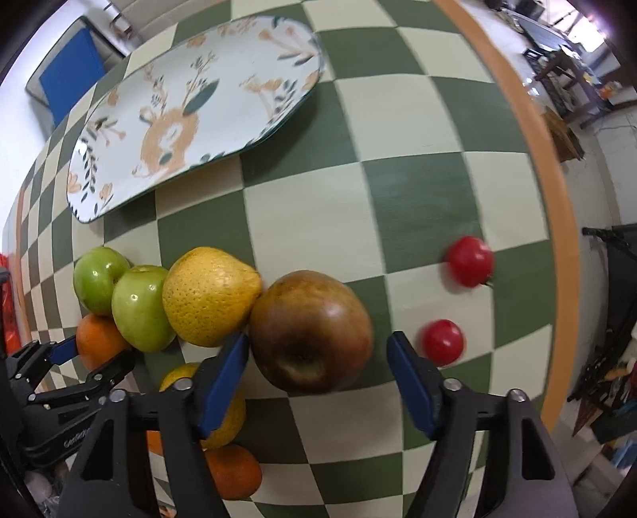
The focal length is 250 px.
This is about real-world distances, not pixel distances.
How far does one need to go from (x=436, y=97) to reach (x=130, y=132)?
0.280 meters

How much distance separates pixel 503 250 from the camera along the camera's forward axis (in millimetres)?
145

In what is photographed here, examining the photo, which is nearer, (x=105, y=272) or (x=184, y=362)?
(x=105, y=272)

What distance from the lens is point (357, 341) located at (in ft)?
0.341

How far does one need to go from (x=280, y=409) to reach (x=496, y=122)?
0.297m

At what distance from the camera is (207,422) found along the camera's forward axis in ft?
0.208

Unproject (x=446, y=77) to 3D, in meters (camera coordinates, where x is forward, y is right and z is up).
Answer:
(0.140, 0.113, 0.167)

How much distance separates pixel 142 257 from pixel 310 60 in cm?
20.4

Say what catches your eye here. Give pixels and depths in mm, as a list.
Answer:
- green-and-cream checked tabletop [418,191]: 150 mm

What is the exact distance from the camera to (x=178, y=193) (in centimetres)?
16.5

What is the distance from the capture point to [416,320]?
0.154 m

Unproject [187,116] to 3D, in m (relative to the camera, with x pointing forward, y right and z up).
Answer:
(0.154, -0.107, 0.128)

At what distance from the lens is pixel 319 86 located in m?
0.151

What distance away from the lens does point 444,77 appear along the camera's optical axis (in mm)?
141

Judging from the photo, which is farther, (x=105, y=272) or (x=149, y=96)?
(x=149, y=96)

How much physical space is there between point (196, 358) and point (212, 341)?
0.238ft

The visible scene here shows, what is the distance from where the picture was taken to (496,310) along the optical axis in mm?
148
